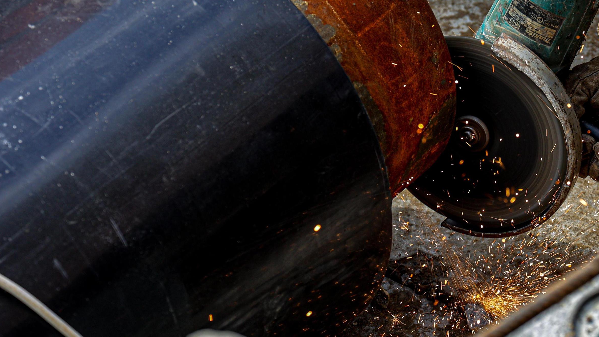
Input: How far does pixel column 273, row 240 lie from the point of view of this shot? I need it in cm. Answer in JSON.
Output: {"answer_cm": 91.0}
Input: what is distance of the grinder cutting disc at column 498, row 148 to the camera
I need it in cm. Answer in JSON.
Output: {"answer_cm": 117.7}
Input: Does the angle grinder at column 523, row 91 appear closer to the camera than pixel column 252, row 142 in this picture? Answer in JSON.
Output: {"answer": false}
Input: Determine whether pixel column 597, row 296 is located at a distance greater than 62 centimeters from the camera. Answer in JSON.
Output: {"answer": true}
Input: How far from the camera would you say pixel column 468, row 165 is? I need it in cm. Answer in JSON.
Output: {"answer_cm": 119.9}
Input: need distance the angle grinder at column 523, row 91 to the grinder cutting disc at column 498, row 148
I need it in cm. Answer in JSON.
Output: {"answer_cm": 8.7}
